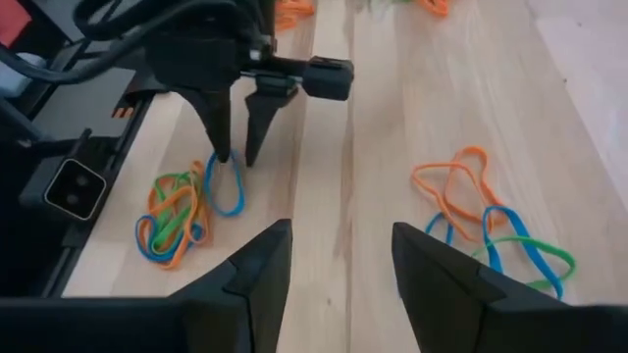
From the camera's point of view, which is nearer: the spot at pixel 573,233 or the spot at pixel 109,86? Tell me briefly.
=> I'd say the spot at pixel 573,233.
From the camera's point of view, which is nearer: the spot at pixel 340,270 or the spot at pixel 320,103? Tell me briefly.
=> I'd say the spot at pixel 340,270.
From the camera's point of view, which is nearer: the spot at pixel 80,292 or the spot at pixel 561,283? Tell me briefly.
=> I'd say the spot at pixel 561,283.
What's the depth of the spot at pixel 98,245 in this frame? Tell me briefly.
=> Depth: 27.1 cm.
need distance the spot at pixel 573,233 to the spot at pixel 340,270
Tell me briefly.
=> roughly 16.0 cm
